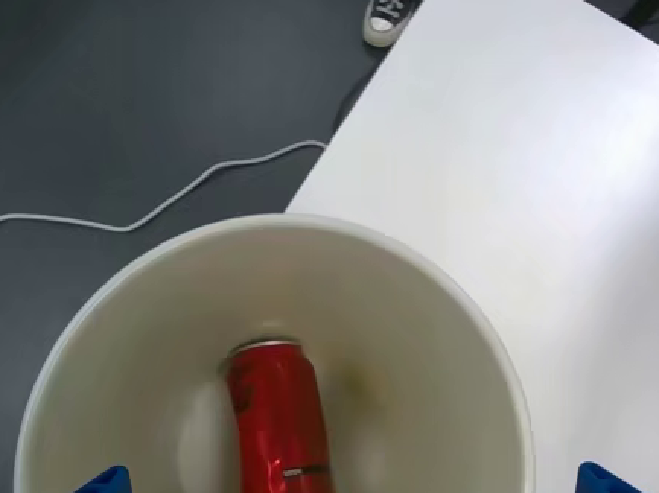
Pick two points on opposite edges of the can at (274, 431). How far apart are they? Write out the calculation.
Physical span ≈ 6.1 cm
Opposite edges: (239, 436), (325, 425)
Span in pixels = sqrt((325 - 239)^2 + (436 - 425)^2) = 87 px
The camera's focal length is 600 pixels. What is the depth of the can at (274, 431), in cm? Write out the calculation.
Distance from the camera = focal length * physical span / span in pixels = 600 * 6.1 / 87 = 42.1 cm
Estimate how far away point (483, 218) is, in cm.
54.7
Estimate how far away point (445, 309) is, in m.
0.27
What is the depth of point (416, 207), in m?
0.54
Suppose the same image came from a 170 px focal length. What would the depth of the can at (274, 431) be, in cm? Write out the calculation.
Distance from the camera = focal length * physical span / span in pixels = 170 * 6.1 / 87 = 11.9 cm
